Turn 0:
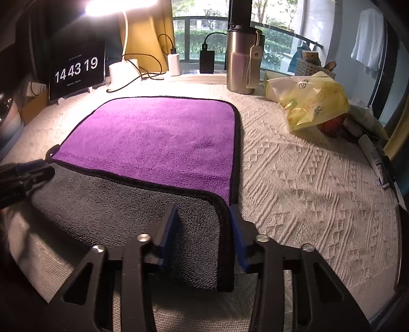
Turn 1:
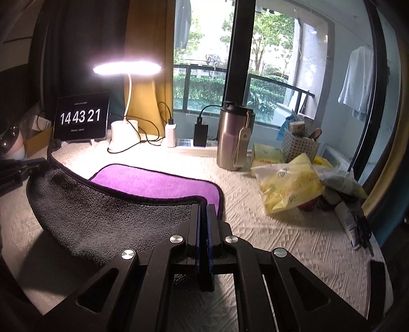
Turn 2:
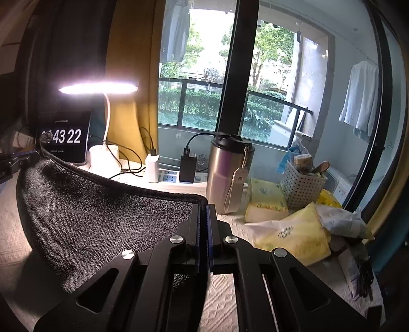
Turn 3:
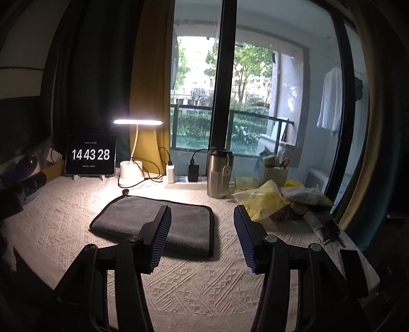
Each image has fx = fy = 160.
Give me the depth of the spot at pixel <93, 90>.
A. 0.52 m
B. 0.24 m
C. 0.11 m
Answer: A. 0.52 m
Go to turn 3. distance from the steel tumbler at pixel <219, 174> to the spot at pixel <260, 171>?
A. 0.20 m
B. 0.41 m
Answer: A. 0.20 m
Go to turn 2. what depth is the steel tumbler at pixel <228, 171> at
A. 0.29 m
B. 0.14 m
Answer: A. 0.29 m
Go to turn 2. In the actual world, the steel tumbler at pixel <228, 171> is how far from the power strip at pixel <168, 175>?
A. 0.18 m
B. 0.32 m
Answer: A. 0.18 m
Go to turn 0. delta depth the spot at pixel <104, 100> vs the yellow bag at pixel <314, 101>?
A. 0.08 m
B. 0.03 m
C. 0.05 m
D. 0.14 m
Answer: D. 0.14 m
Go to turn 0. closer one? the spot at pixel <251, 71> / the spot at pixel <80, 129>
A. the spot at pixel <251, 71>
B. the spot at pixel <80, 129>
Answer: B. the spot at pixel <80, 129>
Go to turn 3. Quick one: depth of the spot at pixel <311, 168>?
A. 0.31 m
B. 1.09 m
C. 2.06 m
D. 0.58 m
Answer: C. 2.06 m
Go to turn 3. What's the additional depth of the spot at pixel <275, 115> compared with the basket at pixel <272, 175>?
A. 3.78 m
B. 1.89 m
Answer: B. 1.89 m
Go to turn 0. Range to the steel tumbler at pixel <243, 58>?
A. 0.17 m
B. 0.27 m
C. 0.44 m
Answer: B. 0.27 m
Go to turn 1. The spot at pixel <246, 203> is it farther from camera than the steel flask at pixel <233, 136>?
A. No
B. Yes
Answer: A. No
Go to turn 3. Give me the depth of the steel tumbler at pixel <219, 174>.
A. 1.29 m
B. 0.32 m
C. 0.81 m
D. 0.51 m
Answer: D. 0.51 m
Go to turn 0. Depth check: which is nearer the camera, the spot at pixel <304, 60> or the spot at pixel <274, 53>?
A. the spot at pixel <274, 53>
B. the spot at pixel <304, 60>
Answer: B. the spot at pixel <304, 60>
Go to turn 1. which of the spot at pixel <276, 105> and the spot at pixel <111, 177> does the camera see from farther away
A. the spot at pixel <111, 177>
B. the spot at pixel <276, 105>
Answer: B. the spot at pixel <276, 105>
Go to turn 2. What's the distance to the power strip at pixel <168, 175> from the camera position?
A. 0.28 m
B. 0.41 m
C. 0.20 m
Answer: B. 0.41 m
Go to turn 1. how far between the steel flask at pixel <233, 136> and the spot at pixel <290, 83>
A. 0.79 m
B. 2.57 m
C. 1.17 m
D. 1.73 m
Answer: B. 2.57 m
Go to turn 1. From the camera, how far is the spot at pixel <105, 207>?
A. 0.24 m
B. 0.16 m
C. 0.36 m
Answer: B. 0.16 m
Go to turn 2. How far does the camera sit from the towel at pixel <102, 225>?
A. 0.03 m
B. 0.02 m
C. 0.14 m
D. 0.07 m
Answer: C. 0.14 m
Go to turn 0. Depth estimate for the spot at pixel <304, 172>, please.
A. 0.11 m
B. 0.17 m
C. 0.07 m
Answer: B. 0.17 m
